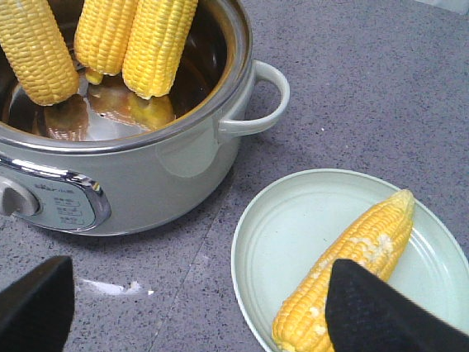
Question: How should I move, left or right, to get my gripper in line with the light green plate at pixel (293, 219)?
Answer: right

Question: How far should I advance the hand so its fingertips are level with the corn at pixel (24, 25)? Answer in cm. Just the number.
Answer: 24.0

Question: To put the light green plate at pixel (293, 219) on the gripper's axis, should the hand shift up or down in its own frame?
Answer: down

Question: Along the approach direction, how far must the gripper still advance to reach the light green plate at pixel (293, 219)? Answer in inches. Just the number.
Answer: 9.4

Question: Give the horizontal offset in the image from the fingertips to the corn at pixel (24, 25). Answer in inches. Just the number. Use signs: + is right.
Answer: -5.4

